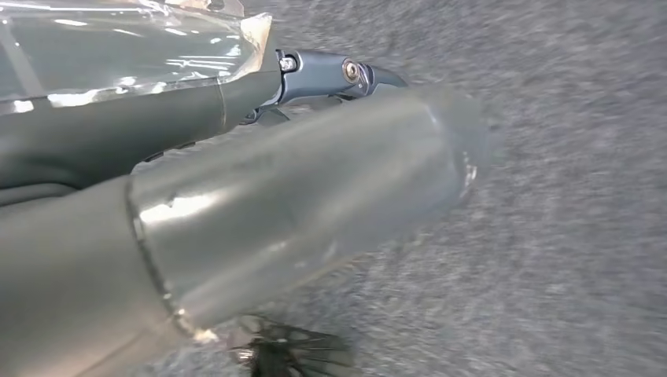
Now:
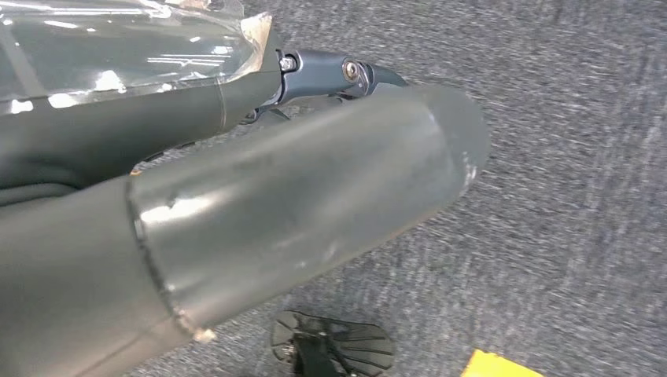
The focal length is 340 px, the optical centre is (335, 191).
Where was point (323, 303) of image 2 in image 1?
[299, 321]
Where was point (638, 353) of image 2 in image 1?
out of view
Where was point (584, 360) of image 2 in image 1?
out of view
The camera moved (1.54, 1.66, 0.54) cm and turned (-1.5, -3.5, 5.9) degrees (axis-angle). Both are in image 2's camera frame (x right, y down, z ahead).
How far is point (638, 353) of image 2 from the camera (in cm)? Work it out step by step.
In image 1: out of view, so can't triangulate
Estimated depth ≈ 50.1 cm
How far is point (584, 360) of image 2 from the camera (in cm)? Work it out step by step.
In image 1: out of view, so can't triangulate
Estimated depth ≈ 51.1 cm
